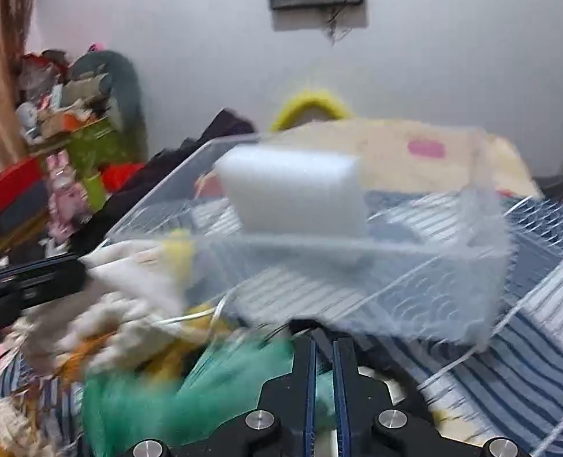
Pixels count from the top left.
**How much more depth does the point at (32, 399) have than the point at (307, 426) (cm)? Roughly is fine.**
The point at (32, 399) is 13 centimetres farther back.

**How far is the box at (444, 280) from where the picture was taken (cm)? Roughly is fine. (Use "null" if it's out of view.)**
The depth is 16 centimetres.

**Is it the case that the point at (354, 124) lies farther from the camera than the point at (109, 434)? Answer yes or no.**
yes

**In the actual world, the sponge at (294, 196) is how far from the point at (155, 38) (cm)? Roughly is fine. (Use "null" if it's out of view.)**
Best guess: 175 centimetres.

